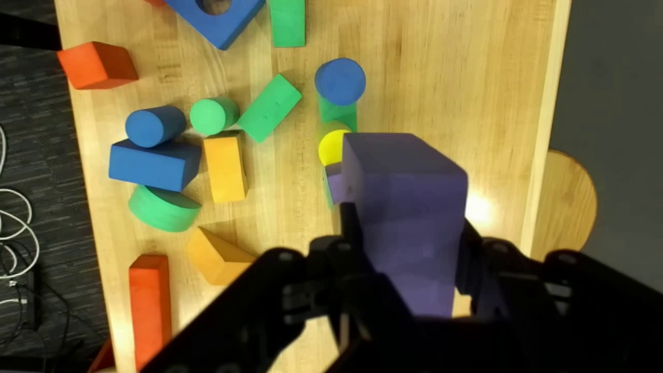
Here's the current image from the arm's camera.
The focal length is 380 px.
The surface at (241, 333) lies at roughly 8.7 cm from the camera.
The surface at (85, 93) appears at a camera distance of 44.3 cm.
Along the camera's viewing axis, the surface at (22, 276) is 150.2 cm out.
The actual distance between the surface at (568, 181) and the surface at (22, 276) is close to 193.3 cm.
As for the surface at (60, 160) and the surface at (568, 181), the farther away is the surface at (60, 160).
The scene depth at the surface at (575, 64) is 143.8 cm.
